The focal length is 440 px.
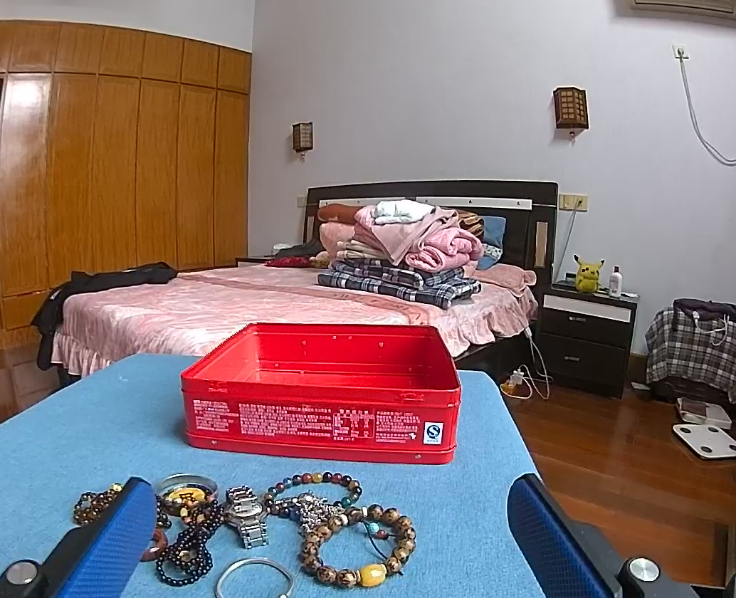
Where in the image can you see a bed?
[261,303]

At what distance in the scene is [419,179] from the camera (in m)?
2.840

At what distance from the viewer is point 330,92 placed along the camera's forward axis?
322.1 centimetres

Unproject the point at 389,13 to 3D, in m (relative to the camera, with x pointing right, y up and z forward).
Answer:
(0.206, 2.160, 2.784)

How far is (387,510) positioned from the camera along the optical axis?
0.880 ft

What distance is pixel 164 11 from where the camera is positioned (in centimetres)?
294.0

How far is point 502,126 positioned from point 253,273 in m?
1.707

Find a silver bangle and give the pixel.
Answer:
(255, 586)

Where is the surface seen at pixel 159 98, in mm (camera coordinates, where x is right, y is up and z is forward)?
(-1681, 1741, 3104)

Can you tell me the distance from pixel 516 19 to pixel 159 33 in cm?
281.1

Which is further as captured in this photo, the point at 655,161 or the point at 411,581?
the point at 655,161

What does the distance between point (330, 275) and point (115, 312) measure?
33.90 inches

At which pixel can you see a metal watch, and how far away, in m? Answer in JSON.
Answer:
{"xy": [248, 515], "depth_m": 0.254}

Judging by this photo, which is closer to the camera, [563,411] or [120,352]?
[120,352]

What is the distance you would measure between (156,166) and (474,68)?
252.5 cm

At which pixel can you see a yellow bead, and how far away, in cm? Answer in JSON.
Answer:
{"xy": [372, 576], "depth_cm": 20.6}

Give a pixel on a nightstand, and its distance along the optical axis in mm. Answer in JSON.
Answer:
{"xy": [589, 324], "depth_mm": 1879}

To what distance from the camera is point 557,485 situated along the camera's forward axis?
1.147m

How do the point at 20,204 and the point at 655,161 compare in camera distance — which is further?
the point at 20,204

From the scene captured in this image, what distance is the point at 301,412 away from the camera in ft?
1.128

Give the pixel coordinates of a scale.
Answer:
[710,439]

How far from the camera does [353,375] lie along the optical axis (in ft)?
1.843

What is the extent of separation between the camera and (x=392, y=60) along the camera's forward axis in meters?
2.848
